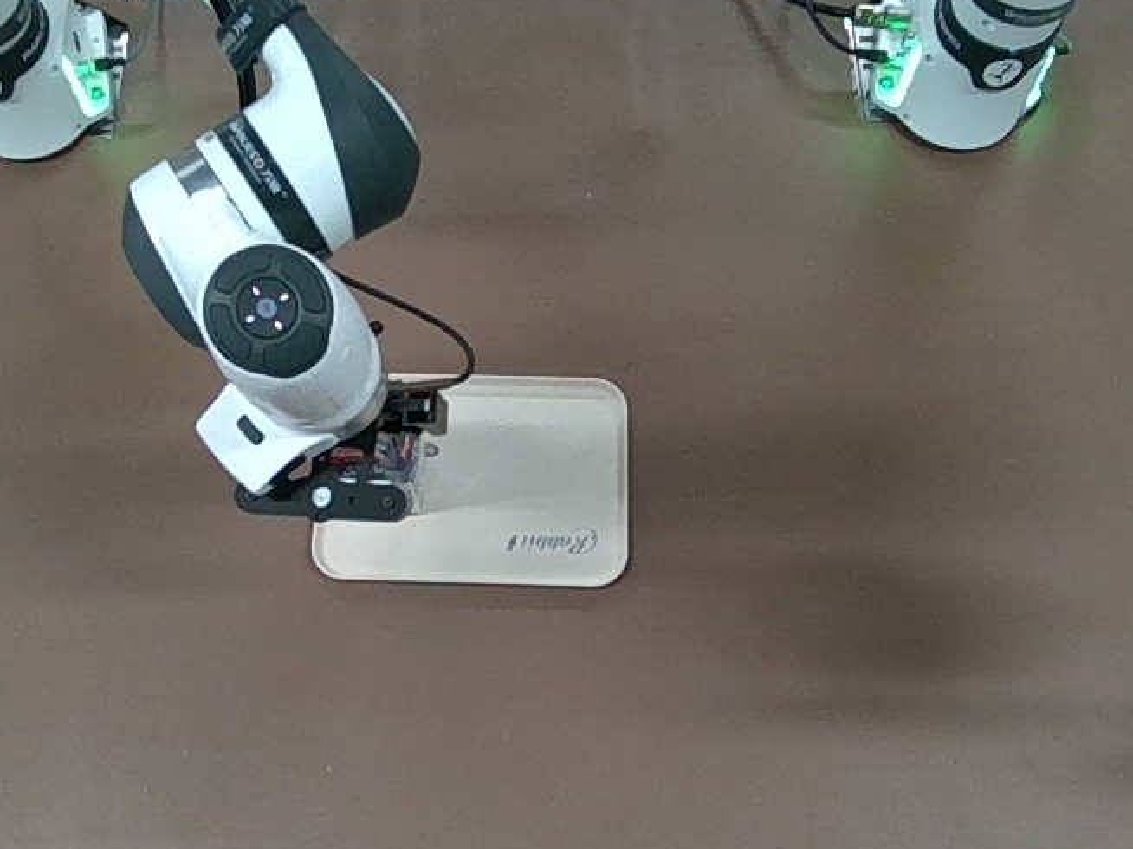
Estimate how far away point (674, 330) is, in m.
1.192
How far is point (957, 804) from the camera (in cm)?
102.1
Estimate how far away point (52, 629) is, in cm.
109.8
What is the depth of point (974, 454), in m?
1.138
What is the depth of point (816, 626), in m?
1.085
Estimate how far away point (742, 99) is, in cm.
129.5
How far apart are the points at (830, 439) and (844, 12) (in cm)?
51.1
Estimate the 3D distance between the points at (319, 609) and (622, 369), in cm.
39.2
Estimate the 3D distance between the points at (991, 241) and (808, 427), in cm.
30.4
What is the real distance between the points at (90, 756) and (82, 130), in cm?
69.9
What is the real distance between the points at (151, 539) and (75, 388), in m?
0.192
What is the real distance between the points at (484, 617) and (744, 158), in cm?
59.9
